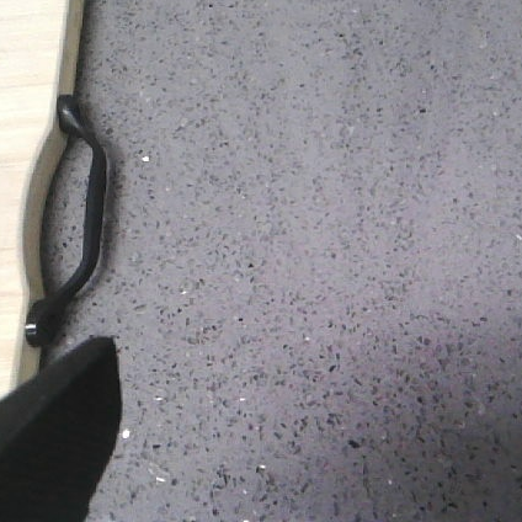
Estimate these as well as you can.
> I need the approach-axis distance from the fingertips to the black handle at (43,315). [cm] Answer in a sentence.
The fingertips would come level with the black handle at (43,315) after a forward move of 10.7 centimetres.
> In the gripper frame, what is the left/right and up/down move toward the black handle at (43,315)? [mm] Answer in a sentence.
In the gripper's frame, pointing the fingers straight at the black handle at (43,315) calls for a shift of 115 millimetres to the left and 47 millimetres down.
